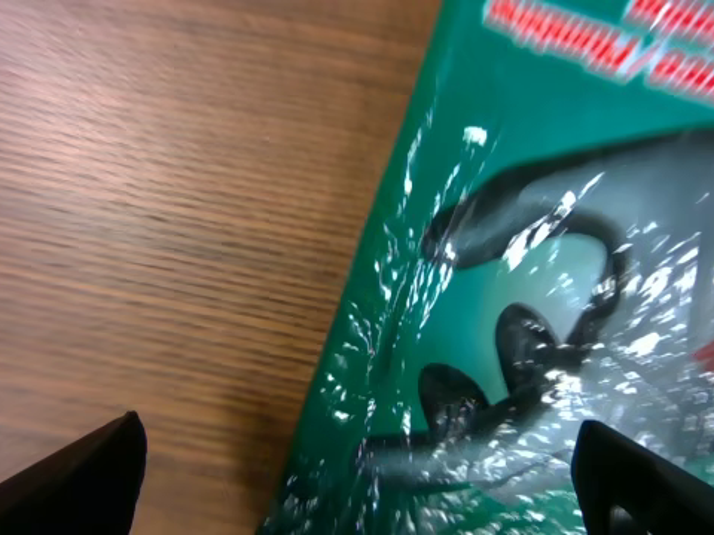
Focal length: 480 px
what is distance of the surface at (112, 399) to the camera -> 4.6 inches.
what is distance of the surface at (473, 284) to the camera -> 4.3 inches.
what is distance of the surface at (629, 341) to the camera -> 4.4 inches.
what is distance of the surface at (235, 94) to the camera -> 4.4 inches.
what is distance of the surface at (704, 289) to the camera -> 4.3 inches.
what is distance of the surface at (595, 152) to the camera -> 4.2 inches.
